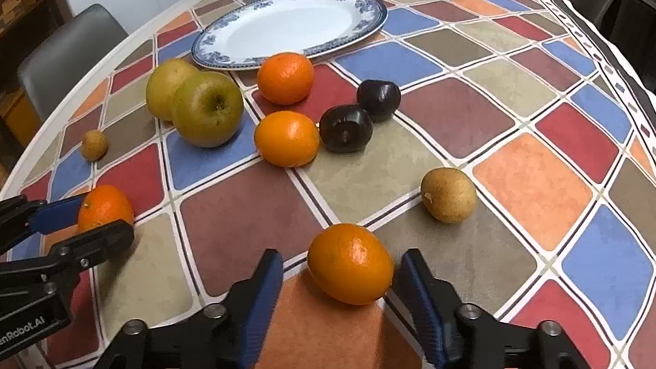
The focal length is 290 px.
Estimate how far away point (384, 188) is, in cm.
15.2
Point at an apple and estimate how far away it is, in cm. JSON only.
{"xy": [207, 104], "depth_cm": 15.5}
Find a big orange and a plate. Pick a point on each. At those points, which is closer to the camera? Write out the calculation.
Big orange: at (349, 262), depth ≈ 10.1 cm
Plate: at (309, 21), depth ≈ 29.0 cm
Depths: 10.1 < 29.0
Answer: big orange
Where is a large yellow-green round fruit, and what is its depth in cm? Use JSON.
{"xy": [168, 77], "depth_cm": 17.6}
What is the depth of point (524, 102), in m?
0.190
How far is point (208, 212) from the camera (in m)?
0.151
